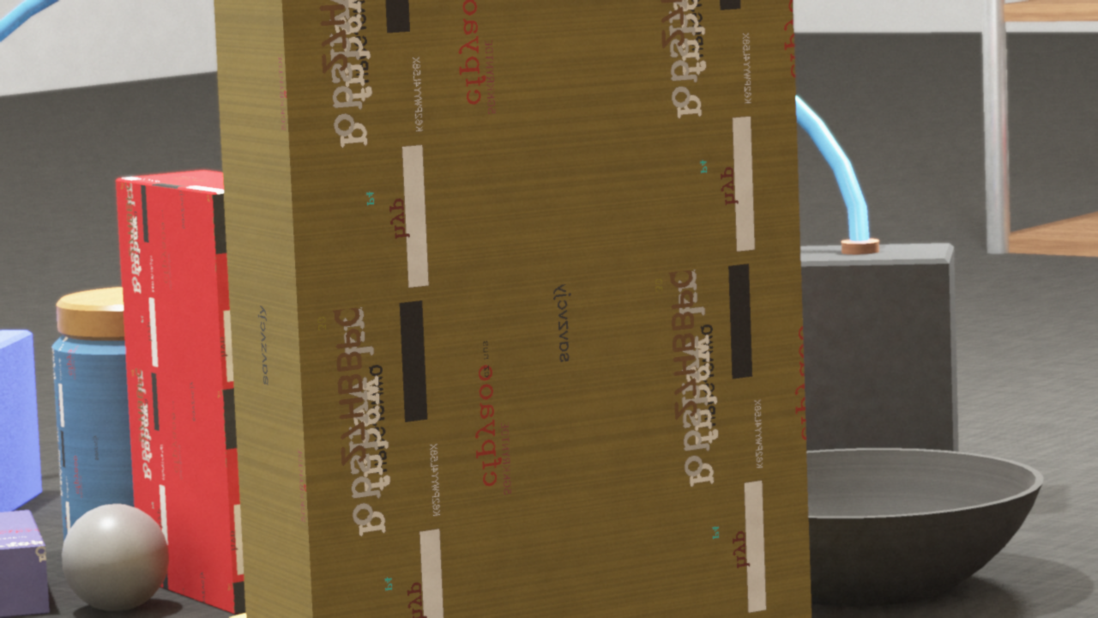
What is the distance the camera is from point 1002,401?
1.765m

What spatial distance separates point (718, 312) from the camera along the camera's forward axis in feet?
3.720

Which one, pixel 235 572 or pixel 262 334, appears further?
pixel 235 572

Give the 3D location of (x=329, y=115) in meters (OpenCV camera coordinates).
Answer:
(-0.069, -0.061, 1.055)

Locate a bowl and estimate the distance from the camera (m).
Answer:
[912,541], 1.270 m

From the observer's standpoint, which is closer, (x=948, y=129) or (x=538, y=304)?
(x=538, y=304)

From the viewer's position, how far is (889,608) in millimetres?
1301

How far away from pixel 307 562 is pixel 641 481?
0.406 ft

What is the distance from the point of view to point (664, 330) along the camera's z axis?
1.124 metres

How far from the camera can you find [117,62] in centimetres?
466.1

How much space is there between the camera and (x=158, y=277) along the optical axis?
53.57 inches

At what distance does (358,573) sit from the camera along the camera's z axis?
1076mm

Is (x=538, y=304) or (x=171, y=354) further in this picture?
(x=171, y=354)

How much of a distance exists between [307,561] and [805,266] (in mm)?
447

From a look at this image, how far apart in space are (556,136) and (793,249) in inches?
4.01

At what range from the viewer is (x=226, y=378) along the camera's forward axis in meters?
1.323

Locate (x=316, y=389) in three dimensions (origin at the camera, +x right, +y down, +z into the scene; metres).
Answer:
(-0.074, 0.025, 1.062)

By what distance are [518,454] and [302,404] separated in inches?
3.19
